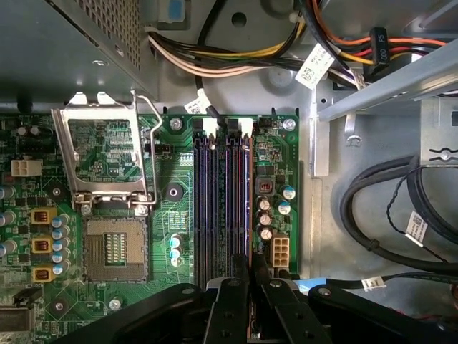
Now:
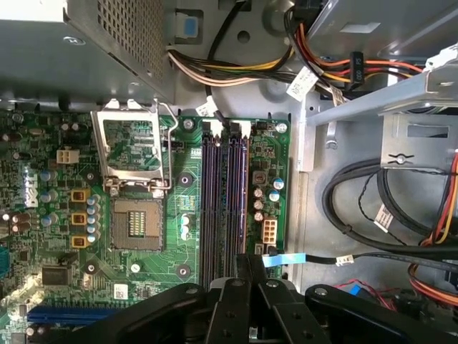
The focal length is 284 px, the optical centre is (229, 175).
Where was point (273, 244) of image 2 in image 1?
[286, 268]
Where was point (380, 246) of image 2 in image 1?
[414, 264]
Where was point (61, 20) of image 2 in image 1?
out of view
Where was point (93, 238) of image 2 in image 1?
[60, 269]
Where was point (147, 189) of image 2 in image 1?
[127, 205]
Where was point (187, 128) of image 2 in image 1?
[174, 129]
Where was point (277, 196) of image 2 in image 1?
[287, 207]
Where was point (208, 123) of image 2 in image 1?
[200, 120]
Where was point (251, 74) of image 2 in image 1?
[250, 62]
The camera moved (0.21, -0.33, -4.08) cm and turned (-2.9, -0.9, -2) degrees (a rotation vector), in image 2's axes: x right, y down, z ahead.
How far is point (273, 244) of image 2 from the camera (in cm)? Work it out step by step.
In image 1: (286, 268)
Lens distortion: small
Corrected for the turn = (286, 268) rotated by (2.9, 0.9, 2) degrees = (287, 255)
Shift in x = 287 - 273 = 14 px
Pixels from centre = 287 - 229 = 58 px
Depth = (focal length * move right - pixels from centre * move ahead) / shift = (284 * 0.21 - 58 * (-4.08)) / 14 = (59.64 - (-236.64)) / 14 = 296.28 / 14 = 21.2 cm
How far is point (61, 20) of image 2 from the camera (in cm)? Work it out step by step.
In image 1: out of view, so can't triangulate
Depth by eye ~ 7.6 cm
